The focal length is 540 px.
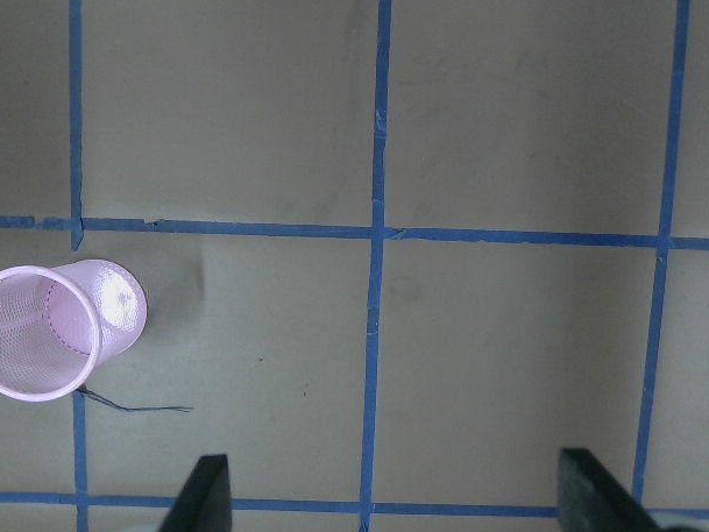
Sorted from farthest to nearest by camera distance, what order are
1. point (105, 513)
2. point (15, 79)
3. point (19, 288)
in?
point (105, 513) > point (15, 79) > point (19, 288)

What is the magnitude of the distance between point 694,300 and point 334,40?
368 millimetres

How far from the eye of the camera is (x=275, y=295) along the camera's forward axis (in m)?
0.450

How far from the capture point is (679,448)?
47.1 centimetres

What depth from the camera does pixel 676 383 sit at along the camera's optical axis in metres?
0.465

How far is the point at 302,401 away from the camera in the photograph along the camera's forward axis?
0.461m

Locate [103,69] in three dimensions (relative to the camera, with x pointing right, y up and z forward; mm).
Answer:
(-200, 156, 429)

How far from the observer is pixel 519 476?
0.471 metres

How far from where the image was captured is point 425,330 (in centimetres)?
45.6

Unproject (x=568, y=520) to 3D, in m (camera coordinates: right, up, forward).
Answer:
(0.055, -0.066, 0.139)

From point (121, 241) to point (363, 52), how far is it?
9.79 inches

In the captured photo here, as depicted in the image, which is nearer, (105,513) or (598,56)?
(598,56)

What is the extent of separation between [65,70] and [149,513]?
1.239 ft

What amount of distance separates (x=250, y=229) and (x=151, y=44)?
0.540ft

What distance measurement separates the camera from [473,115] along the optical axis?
1.436 feet

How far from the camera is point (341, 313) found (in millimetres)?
453

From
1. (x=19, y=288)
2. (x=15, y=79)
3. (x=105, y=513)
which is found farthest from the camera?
(x=105, y=513)

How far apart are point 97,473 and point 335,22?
0.427 metres

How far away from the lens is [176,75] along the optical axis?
43.0 centimetres

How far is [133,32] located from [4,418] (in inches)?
13.41

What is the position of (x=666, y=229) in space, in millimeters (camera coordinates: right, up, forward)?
(259, 30, 451)

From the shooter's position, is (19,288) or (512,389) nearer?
(19,288)

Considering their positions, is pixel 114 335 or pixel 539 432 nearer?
pixel 114 335
